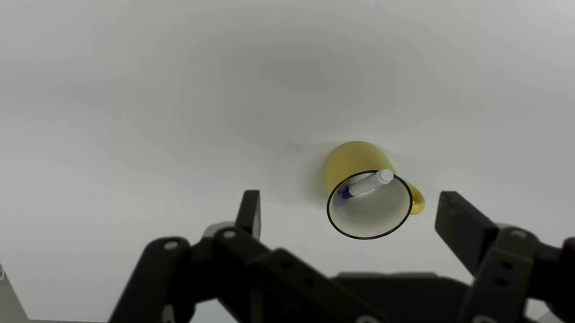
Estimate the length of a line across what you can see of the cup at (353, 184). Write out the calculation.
True span ≈ 12.1 cm
Opposite edges: (328, 156), (395, 229)
Apparent span = √((395 − 328)² + (229 − 156)²) = 99 px
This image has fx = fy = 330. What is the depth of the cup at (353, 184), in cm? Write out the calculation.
Distance from the camera = focal length × true span ÷ apparent span = 330 × 12.1 ÷ 99 = 40.3 cm
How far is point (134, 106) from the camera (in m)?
0.396
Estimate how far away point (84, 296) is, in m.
0.564
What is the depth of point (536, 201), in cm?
47.6
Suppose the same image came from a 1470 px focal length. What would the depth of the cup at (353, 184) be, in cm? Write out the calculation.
Distance from the camera = focal length × true span ÷ apparent span = 1470 × 12.1 ÷ 99 = 179.7 cm
